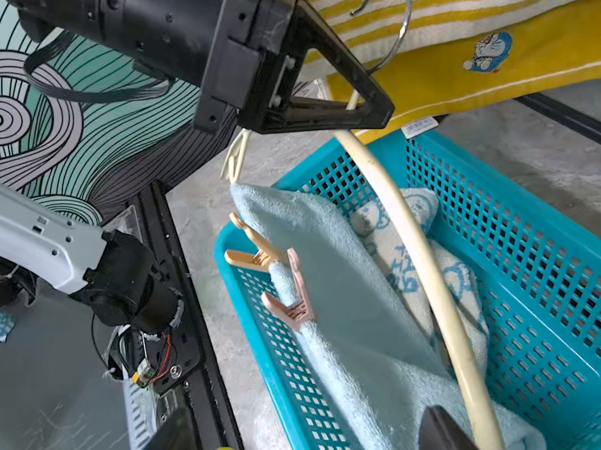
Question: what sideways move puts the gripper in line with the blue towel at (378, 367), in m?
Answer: 0.058 m right

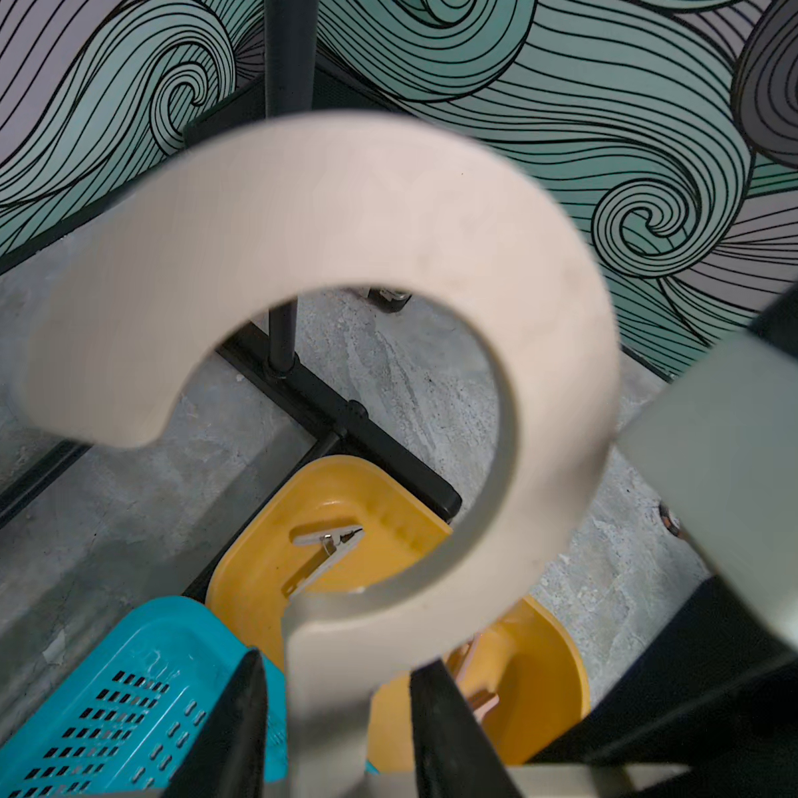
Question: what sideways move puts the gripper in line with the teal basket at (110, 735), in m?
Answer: 0.141 m left

